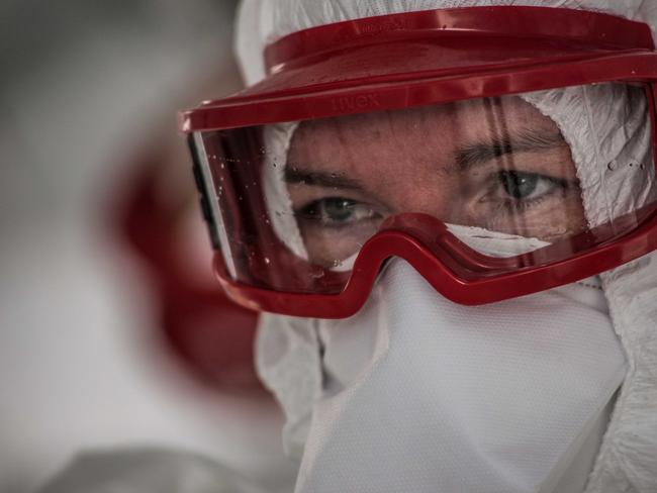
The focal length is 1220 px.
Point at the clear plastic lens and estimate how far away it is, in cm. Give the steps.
Position in the image: (410, 174)
Opposite edges: (212, 202), (649, 158)
Size in pixels = √((649 - 212)² + (202 - 158)²) = 439 px
Physical size ≈ 14.8 cm
Distance from the camera = focal length · physical size / size in pixels = 1220 · 14.8 / 439 = 41.1 cm
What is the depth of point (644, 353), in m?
0.412
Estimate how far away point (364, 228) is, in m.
0.434
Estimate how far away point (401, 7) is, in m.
0.407
